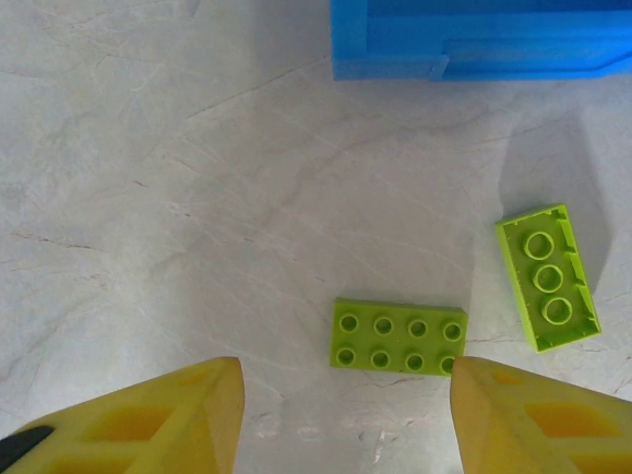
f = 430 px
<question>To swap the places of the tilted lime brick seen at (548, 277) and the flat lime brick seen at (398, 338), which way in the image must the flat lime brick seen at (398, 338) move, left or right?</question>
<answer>Right.</answer>
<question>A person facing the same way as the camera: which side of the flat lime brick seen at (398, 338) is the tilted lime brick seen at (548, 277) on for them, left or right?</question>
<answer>Right.</answer>
